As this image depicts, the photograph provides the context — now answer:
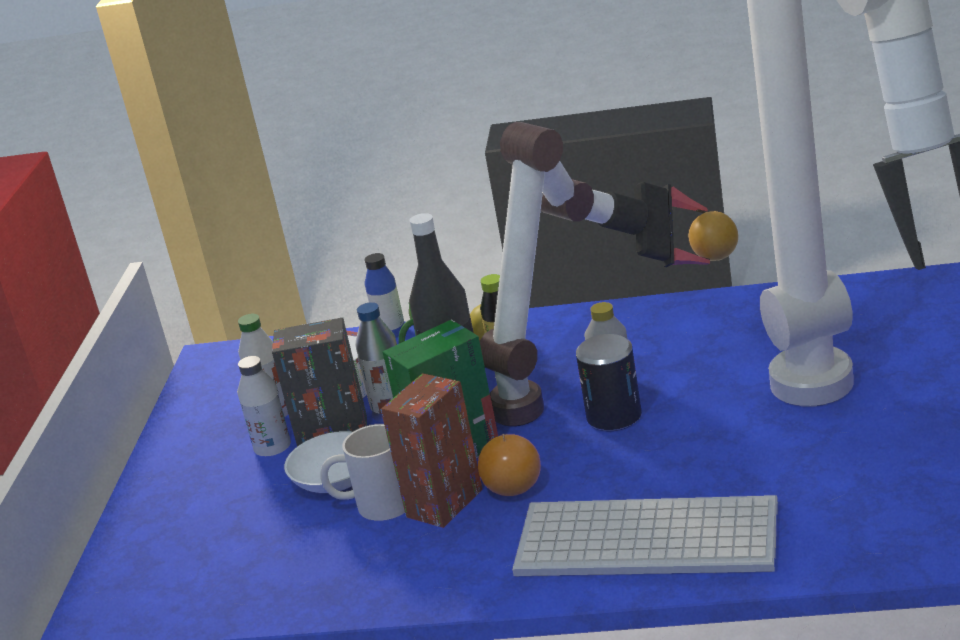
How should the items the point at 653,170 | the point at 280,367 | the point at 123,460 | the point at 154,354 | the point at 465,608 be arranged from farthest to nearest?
the point at 653,170 > the point at 154,354 > the point at 123,460 > the point at 280,367 > the point at 465,608

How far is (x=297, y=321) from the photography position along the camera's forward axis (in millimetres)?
4062

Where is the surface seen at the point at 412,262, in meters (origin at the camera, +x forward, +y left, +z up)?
(4.381, 0.184, 0.156)

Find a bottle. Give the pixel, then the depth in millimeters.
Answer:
(383, 291), 2405 millimeters

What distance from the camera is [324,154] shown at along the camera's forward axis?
5181mm

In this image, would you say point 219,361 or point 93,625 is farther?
point 219,361

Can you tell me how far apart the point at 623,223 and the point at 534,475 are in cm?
45.0

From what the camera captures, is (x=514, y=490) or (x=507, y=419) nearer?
(x=514, y=490)

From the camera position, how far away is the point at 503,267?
2.113 metres

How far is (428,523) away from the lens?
200.5cm

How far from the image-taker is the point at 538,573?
1.874m

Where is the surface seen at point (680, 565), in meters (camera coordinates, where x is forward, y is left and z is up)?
(1.831, -0.228, -0.279)

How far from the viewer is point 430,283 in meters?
2.097

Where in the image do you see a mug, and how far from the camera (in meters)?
(368,474), 1.998 meters

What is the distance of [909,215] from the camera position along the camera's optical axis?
166.0 cm

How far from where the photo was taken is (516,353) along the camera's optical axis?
2120mm

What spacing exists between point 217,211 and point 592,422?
1614 millimetres

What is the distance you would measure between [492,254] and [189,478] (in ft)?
7.294

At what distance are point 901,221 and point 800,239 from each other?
34.0 centimetres
